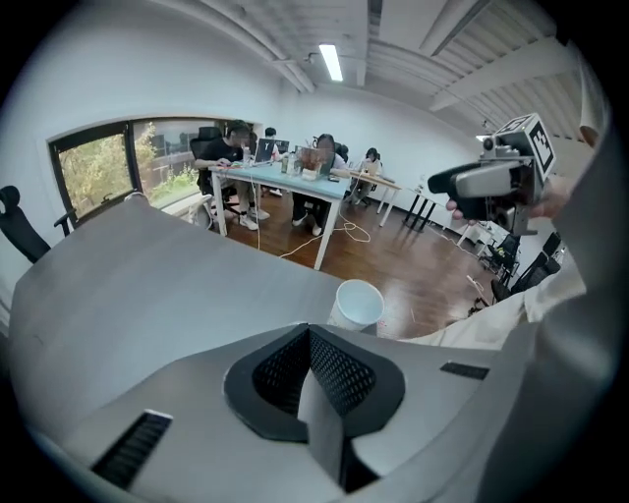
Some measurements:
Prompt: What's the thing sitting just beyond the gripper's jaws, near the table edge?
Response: a pale blue-white cup

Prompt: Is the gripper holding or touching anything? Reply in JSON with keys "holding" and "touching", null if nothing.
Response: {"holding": null, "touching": null}

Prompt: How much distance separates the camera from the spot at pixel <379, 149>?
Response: The spot at pixel <379, 149> sits about 314.6 centimeters away.

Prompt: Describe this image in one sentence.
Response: A fisheye wrist view over a grey table with a pale cup ahead of the gripper, another handheld gripper device on the right, and people working at desks by a window in the background.

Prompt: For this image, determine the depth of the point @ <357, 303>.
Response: I'd estimate 23.3 centimeters.

